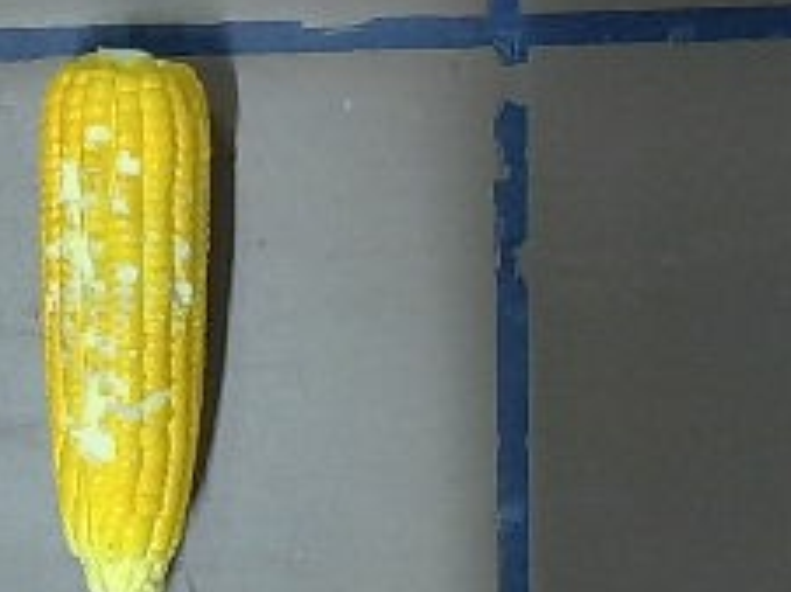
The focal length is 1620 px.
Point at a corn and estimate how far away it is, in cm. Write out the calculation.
Pixel: (124, 113)
Edge pixels: (43, 342), (201, 347)
Apparent size = √((201 - 43)² + (347 - 342)²) = 158 px
Real size ≈ 4.6 cm
Depth = focal length × real size / apparent size = 1620 × 4.6 / 158 = 47.2 cm
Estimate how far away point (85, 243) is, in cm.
46.0
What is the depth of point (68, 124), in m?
0.460
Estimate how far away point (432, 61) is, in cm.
49.6
